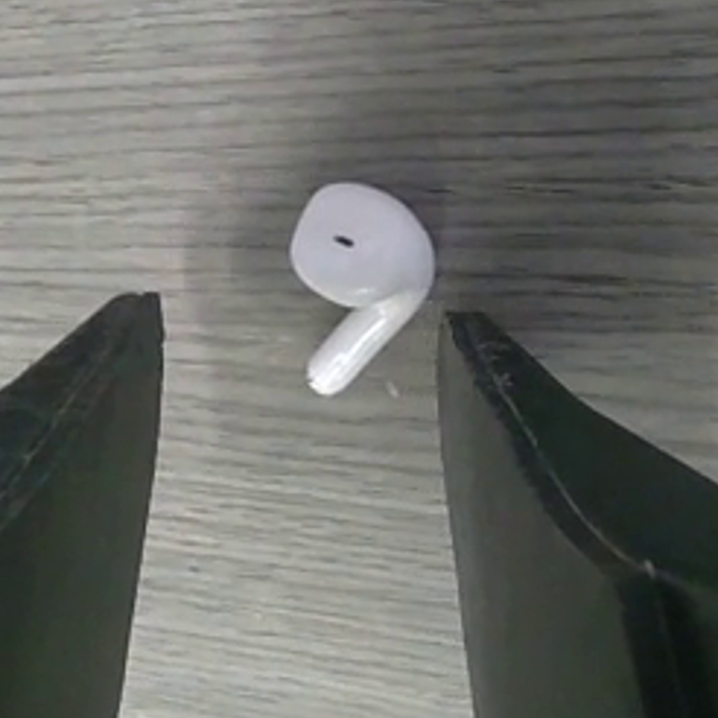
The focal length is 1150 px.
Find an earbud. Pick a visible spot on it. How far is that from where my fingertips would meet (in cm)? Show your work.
Where the fingertips would meet: at (295, 344), depth ≈ 14.9 cm
Earbud: at (360, 243), depth ≈ 14.7 cm
Forward = object depth − fingertip depth = 14.7 − 14.9 = -0.2 cm
Right of the fingertips ≈ 0.8 cm
Down from the fingertips ≈ -1.3 cm
Straight-line distance = √(forward² + right² + down²) = √((-0.2)² + 0.8² + (-1.3)²) = 1.5 cm
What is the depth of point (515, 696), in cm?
9.5
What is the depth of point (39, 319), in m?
0.177
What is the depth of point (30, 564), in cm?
8.5
